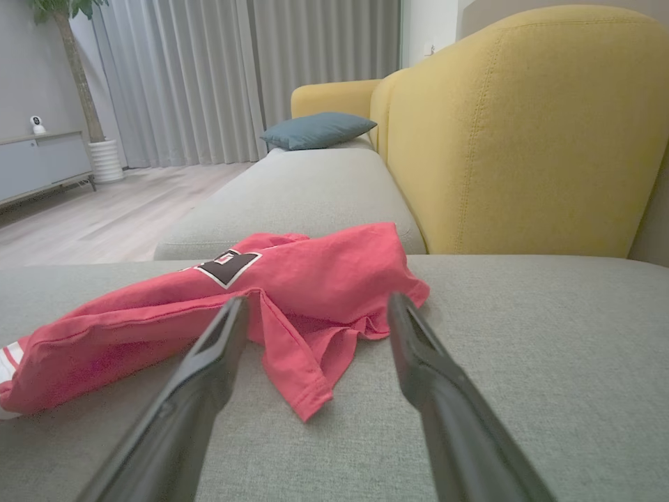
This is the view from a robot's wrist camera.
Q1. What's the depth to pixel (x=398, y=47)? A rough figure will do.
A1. ~3.33 m

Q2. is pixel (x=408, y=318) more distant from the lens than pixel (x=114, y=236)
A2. No

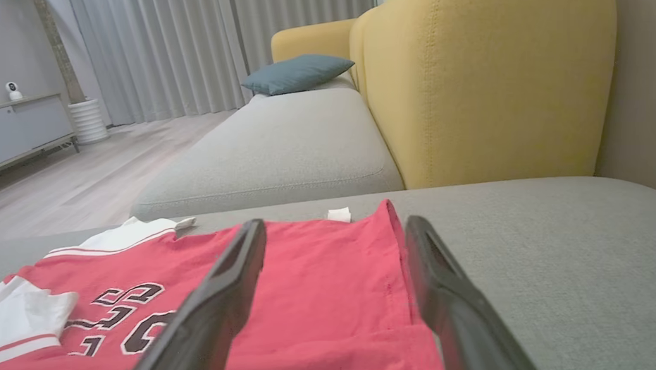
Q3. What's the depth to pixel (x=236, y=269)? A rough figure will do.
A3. ~0.09 m

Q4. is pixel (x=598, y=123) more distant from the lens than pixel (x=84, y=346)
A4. Yes

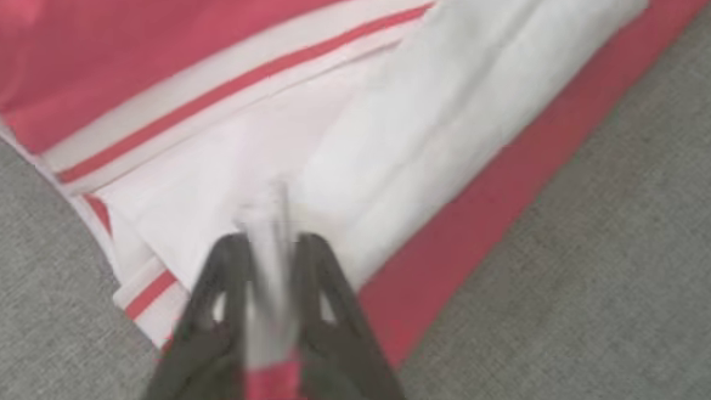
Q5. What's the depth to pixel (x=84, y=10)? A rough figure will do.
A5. ~0.14 m

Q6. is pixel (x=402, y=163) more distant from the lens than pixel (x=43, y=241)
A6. No

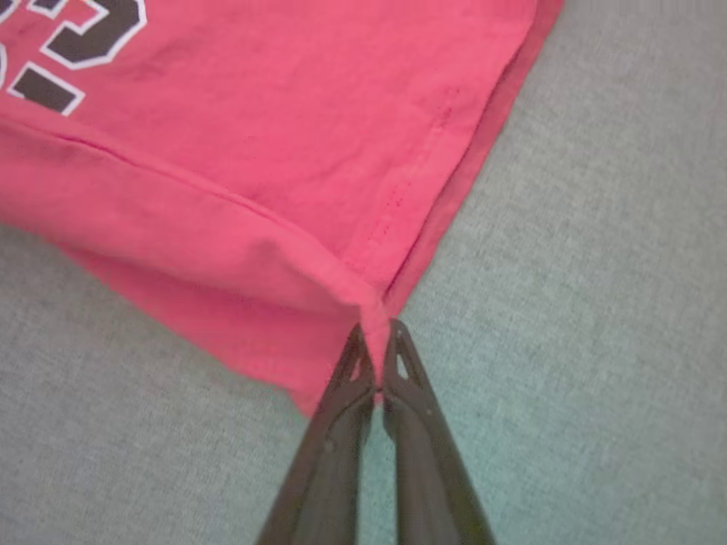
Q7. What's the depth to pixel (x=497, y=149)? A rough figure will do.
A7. ~0.16 m

